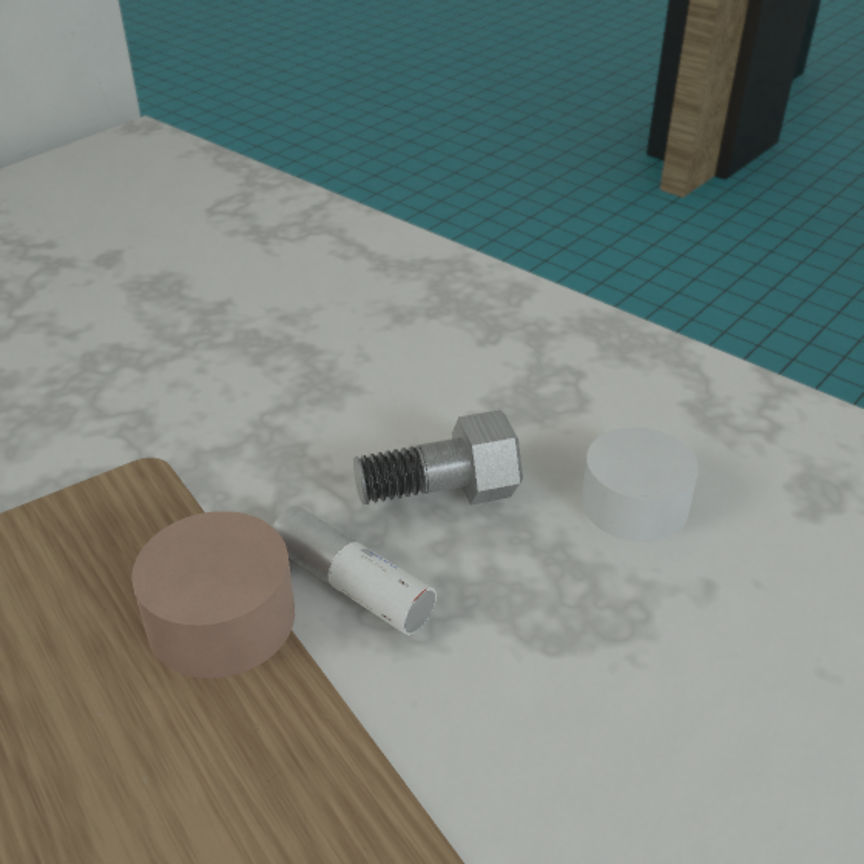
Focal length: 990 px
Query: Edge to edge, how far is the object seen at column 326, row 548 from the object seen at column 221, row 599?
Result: 0.006 m
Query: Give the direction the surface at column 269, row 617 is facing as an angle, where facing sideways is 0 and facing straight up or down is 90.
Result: 0 deg
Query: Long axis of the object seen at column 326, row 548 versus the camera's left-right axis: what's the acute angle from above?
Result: 39 deg
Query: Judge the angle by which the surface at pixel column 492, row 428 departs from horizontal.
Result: 0 deg
